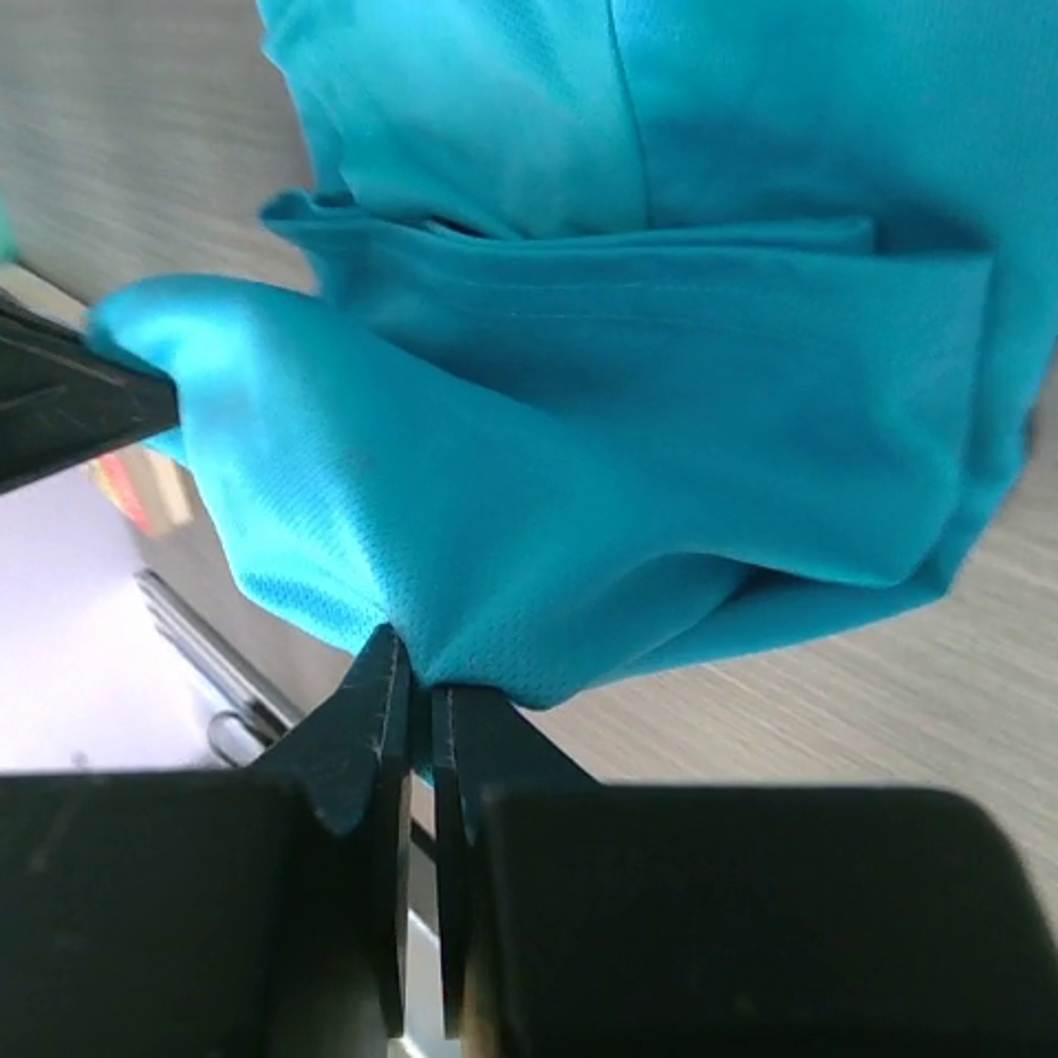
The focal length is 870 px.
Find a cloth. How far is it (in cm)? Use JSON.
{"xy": [657, 373], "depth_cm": 19.7}
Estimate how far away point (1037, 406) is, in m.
0.162
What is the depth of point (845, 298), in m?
0.163
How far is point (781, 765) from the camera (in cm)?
26.7
